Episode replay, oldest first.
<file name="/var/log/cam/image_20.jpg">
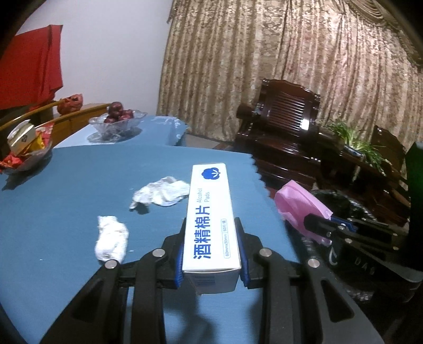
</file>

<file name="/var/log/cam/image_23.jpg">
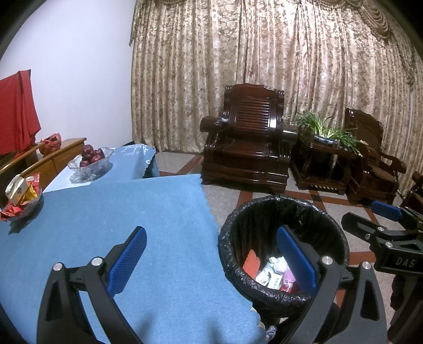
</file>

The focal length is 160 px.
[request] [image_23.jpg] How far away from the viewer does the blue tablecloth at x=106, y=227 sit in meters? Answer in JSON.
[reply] {"estimate_m": 0.4}
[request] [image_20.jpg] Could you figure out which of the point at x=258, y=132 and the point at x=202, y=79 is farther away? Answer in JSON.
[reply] {"estimate": "point at x=202, y=79"}
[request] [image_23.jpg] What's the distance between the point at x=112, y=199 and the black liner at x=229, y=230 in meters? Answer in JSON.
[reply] {"estimate_m": 0.4}
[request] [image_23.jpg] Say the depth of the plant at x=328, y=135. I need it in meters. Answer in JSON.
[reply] {"estimate_m": 1.3}
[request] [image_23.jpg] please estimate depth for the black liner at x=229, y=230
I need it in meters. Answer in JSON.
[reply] {"estimate_m": 0.4}
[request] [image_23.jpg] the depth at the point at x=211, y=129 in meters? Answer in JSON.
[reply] {"estimate_m": 1.3}
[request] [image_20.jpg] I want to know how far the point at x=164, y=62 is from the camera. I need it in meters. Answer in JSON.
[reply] {"estimate_m": 2.0}
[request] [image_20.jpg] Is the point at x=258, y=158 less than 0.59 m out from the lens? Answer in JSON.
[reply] {"estimate": false}
